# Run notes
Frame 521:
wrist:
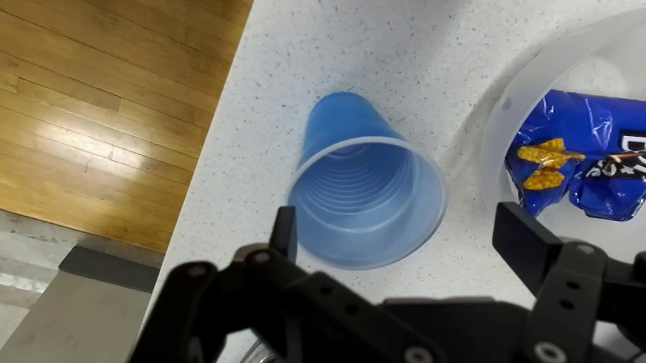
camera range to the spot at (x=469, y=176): 34.1 centimetres
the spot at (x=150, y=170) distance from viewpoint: 133.7 centimetres
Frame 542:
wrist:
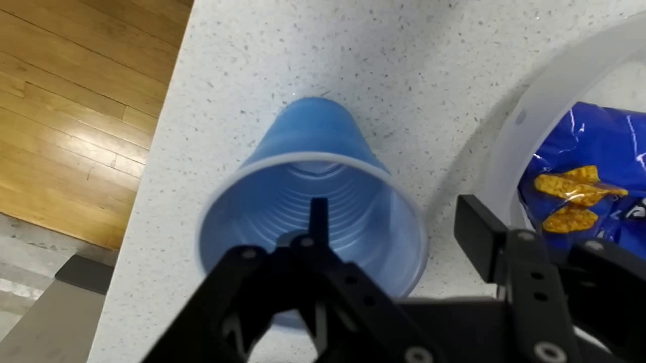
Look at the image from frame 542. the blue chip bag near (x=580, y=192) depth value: 19.7 centimetres
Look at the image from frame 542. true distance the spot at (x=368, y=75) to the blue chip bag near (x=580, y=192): 13.5 centimetres
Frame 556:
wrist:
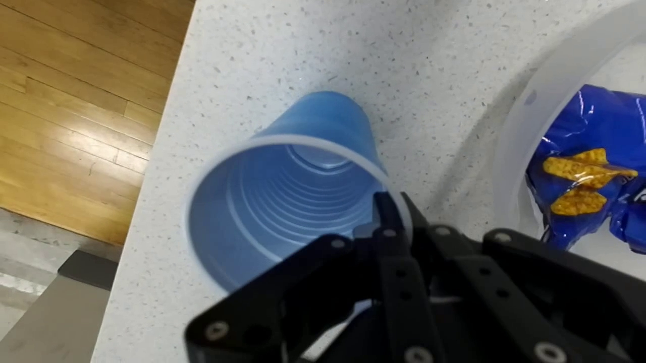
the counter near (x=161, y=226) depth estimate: 29.3 centimetres
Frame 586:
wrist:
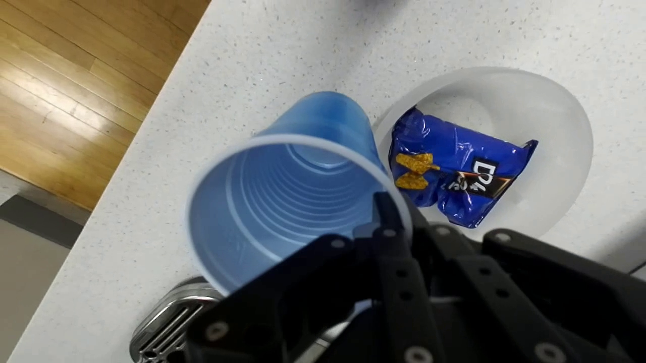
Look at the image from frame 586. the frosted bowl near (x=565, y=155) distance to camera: 39.5 centimetres
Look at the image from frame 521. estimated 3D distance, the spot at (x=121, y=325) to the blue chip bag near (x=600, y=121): 148.5 centimetres
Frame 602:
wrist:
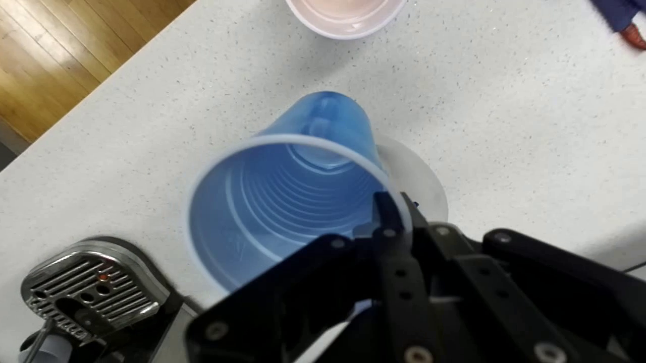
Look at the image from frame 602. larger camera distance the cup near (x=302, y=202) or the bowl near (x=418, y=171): the bowl
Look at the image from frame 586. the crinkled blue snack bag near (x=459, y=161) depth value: 35.7 centimetres
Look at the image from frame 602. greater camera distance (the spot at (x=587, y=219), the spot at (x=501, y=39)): the spot at (x=587, y=219)
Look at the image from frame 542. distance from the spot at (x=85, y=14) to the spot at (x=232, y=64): 108.7 centimetres
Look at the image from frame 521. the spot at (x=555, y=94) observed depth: 27.2 centimetres
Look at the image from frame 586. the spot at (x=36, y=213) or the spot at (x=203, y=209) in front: the spot at (x=203, y=209)
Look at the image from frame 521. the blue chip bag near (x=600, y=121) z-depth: 27.0 centimetres
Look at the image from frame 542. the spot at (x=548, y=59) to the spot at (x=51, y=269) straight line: 180.0 centimetres
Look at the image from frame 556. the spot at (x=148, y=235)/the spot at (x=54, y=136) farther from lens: the spot at (x=54, y=136)
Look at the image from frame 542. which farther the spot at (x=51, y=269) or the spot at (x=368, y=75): the spot at (x=51, y=269)
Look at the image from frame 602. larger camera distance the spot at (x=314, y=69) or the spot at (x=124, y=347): the spot at (x=124, y=347)
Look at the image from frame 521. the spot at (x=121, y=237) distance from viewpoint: 148.4 centimetres
